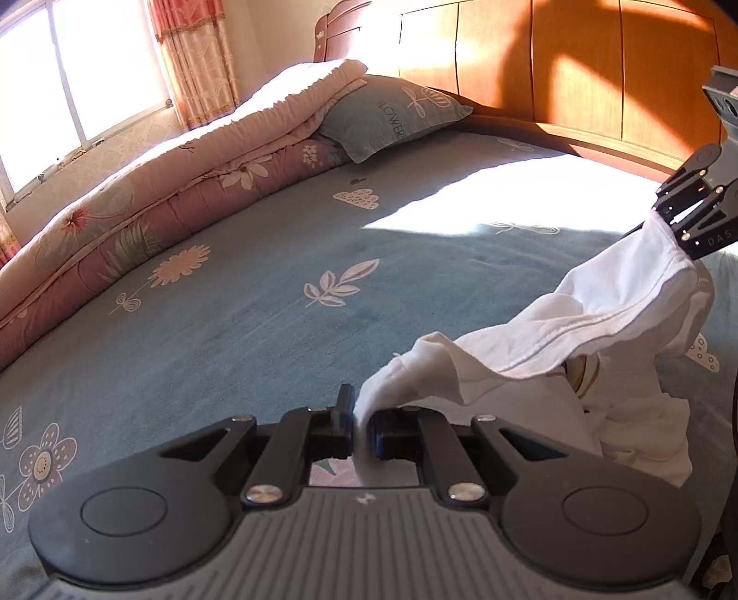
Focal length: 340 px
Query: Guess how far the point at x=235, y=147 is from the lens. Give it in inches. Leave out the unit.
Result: 29.0
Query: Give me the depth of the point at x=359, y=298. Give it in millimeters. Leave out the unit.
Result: 432
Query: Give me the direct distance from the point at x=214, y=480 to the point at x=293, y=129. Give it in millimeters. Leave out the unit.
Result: 940
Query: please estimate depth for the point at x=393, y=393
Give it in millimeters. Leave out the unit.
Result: 104
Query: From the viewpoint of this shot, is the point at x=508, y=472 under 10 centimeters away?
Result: yes
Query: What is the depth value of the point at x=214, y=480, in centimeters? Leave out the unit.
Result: 6.1
